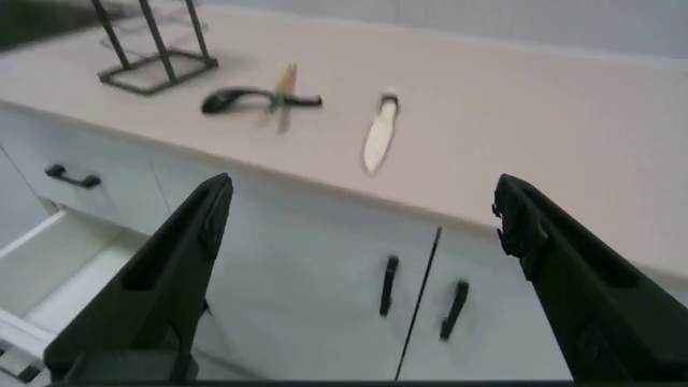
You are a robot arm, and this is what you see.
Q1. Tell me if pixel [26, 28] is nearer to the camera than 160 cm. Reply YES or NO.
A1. YES

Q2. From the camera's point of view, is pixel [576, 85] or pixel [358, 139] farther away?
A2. pixel [576, 85]

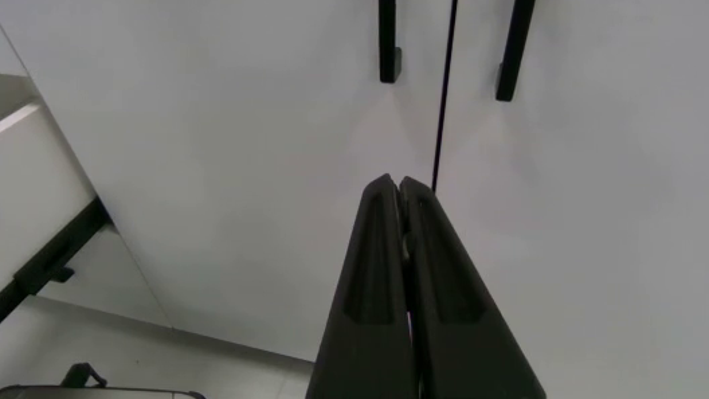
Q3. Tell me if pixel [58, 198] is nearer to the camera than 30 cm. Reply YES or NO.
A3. NO

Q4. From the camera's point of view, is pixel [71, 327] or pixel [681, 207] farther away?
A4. pixel [71, 327]

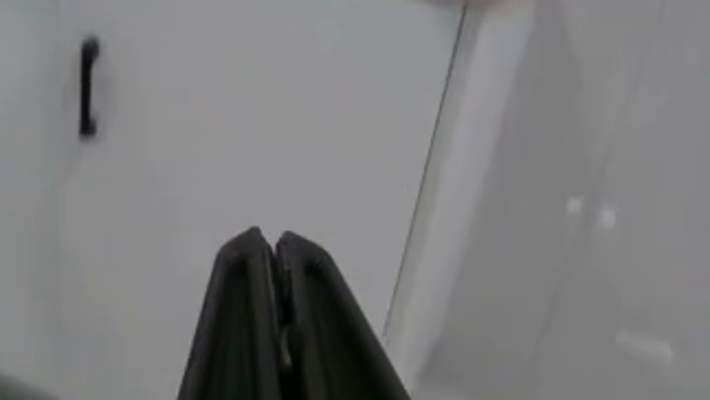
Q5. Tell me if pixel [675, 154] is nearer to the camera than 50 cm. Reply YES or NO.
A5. NO

